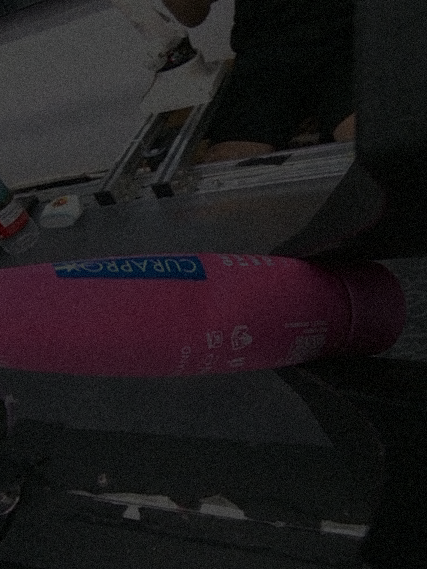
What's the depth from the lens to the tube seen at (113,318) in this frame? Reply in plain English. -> The camera is separated from the tube seen at (113,318) by 8.5 cm.
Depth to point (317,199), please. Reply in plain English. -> The z-distance from the camera to point (317,199) is 58.6 cm.
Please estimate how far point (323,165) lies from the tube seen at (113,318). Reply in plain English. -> Point (323,165) and the tube seen at (113,318) sit about 60.3 cm from each other.
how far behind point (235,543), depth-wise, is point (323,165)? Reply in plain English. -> The extra depth of point (323,165) over point (235,543) is 30.6 cm.
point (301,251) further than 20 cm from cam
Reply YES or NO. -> NO
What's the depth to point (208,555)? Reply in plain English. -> Point (208,555) sits 33.0 cm from the camera.
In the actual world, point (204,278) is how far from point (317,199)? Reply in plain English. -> A string stretched from point (204,278) to point (317,199) would measure 52.0 cm.
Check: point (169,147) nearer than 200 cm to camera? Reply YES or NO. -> YES
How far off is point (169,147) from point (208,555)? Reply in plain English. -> Between point (208,555) and point (169,147), the distance is 65.8 cm.
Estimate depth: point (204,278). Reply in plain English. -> In this image, the depth of point (204,278) is roughly 9.7 cm.
